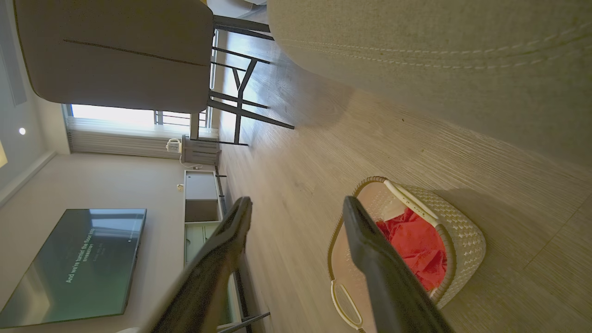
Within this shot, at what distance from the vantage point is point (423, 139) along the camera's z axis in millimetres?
492

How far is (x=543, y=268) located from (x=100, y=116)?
4.404 m

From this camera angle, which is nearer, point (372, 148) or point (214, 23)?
point (372, 148)

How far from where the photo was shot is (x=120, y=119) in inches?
131.95

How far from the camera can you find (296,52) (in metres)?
0.385

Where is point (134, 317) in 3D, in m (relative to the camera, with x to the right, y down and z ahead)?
(-1.204, 1.152, 1.665)

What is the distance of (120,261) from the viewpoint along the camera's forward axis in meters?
1.917

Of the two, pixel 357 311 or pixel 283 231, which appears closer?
pixel 357 311

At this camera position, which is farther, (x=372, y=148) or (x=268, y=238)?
(x=268, y=238)

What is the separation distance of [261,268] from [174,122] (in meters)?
3.003

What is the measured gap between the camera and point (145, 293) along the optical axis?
1.828 m

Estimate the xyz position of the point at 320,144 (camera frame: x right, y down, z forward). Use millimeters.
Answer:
(99, -80, 887)

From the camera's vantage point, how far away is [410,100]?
0.222 m

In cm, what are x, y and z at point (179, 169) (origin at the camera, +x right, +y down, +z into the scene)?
(-175.1, 6.8, 345.4)

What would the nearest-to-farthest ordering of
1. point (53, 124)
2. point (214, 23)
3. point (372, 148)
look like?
point (372, 148)
point (214, 23)
point (53, 124)

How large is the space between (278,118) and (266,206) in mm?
569

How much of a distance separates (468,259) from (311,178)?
657 millimetres

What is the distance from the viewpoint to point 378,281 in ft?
0.239

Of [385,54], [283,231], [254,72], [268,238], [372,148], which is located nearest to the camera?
[385,54]

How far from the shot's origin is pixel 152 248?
2.194 m

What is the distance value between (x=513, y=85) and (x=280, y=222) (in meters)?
1.191

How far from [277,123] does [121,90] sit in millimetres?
616

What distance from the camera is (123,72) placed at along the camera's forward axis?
2.482 ft
